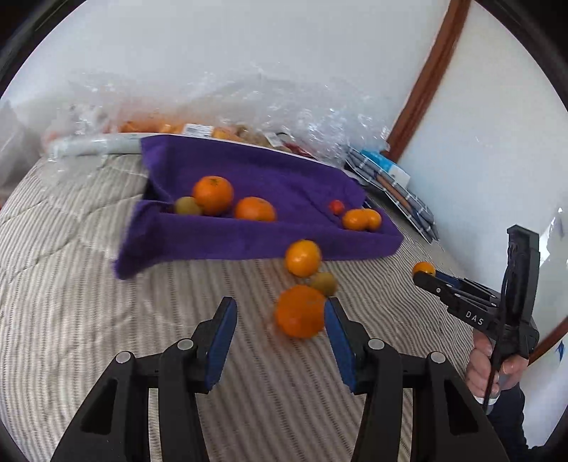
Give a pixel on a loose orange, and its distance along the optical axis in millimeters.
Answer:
[301,311], 145 millimeters

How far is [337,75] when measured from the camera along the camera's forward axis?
1.387 ft

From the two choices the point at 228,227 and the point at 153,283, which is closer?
the point at 153,283

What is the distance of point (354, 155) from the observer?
458 mm

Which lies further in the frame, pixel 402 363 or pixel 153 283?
pixel 153 283

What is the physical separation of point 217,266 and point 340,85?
42.4 centimetres

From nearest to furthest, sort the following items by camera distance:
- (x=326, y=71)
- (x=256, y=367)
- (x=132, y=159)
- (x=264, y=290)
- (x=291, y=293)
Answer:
(x=256, y=367) < (x=291, y=293) < (x=264, y=290) < (x=132, y=159) < (x=326, y=71)

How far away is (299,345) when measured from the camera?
0.151m

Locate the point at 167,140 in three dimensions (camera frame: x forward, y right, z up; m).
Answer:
(0.250, -0.160, 0.149)

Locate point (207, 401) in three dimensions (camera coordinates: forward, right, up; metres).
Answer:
(0.099, -0.043, -0.091)

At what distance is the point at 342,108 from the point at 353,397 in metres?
0.483

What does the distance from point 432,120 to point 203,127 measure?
707mm

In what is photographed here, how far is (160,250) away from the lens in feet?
0.509

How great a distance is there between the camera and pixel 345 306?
198mm

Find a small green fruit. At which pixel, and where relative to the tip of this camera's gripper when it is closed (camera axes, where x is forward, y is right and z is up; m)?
[324, 283], offset (0.054, 0.038, 0.003)

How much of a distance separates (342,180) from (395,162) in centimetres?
44.5

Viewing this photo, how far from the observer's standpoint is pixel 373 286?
234mm

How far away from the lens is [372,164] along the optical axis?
442 millimetres

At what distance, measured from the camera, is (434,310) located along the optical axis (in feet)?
0.796
